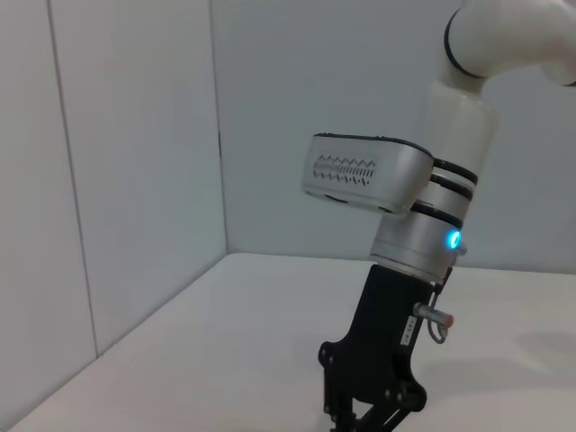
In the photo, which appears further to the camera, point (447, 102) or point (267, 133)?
point (267, 133)

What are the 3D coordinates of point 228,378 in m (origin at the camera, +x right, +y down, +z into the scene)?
(-0.059, 0.174, 0.598)

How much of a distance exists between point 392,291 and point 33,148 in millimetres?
371

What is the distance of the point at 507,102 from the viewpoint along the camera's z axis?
79.4 cm

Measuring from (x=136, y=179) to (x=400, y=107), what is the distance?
1.338 ft

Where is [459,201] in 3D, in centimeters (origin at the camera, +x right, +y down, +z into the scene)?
(13.1, -1.3, 40.9)

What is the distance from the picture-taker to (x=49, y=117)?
0.556m

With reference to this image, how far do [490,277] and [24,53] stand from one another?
0.700 metres

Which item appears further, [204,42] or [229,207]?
[229,207]

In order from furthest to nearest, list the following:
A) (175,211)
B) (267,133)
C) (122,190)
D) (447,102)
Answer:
(267,133)
(175,211)
(122,190)
(447,102)

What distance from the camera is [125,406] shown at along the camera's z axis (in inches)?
21.83

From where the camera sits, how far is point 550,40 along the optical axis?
1.261 ft

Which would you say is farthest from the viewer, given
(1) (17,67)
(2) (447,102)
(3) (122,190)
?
(3) (122,190)

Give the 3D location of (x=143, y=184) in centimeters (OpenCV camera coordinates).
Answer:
(-18.2, -4.5, 72.1)

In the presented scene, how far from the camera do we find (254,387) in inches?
22.81

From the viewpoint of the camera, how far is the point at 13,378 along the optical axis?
532 millimetres

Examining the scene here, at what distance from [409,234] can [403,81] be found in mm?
482

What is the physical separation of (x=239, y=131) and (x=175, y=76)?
0.545ft

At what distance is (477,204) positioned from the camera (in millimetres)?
849

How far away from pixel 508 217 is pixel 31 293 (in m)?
0.667

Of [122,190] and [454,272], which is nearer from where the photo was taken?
[122,190]

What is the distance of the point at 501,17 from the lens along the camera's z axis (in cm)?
38.0

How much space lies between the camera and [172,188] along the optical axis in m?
0.794
